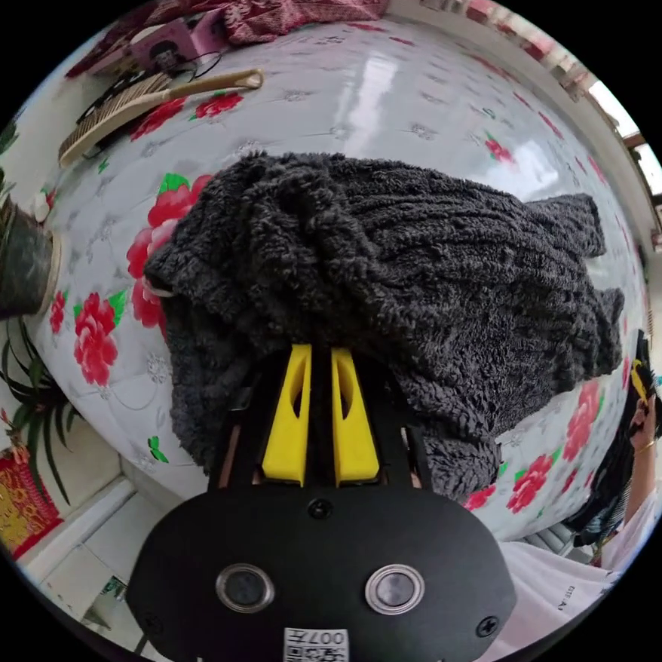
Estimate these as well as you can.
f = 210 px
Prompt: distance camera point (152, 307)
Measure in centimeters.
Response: 16.7 cm or so.

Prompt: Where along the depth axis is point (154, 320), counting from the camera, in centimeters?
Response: Somewhere near 16.8 cm.

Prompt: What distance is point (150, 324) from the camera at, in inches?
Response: Maybe 6.6 in.

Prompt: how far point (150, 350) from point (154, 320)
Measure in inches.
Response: approx 1.2 in

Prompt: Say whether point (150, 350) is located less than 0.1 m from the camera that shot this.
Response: no

